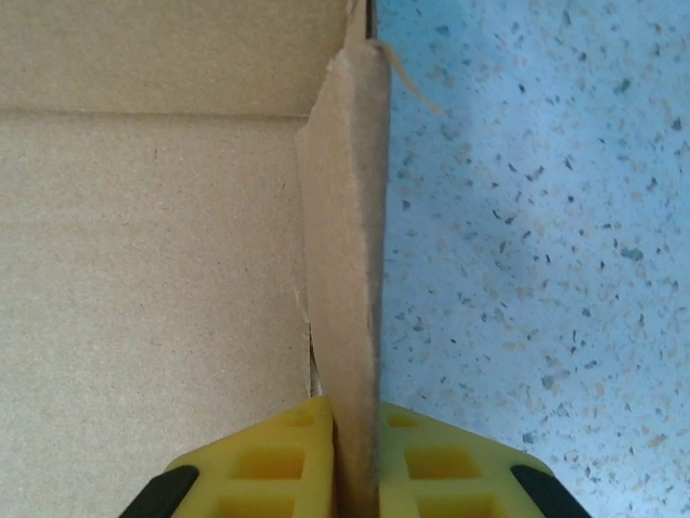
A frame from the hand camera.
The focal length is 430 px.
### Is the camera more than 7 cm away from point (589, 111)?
yep

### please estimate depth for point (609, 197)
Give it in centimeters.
I'd say 11.8 cm.

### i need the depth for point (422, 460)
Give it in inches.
2.8 in or so.

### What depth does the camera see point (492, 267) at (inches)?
4.5 in.

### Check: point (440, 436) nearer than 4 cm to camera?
nope

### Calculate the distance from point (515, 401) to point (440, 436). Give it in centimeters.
About 5.8 cm, straight-line.

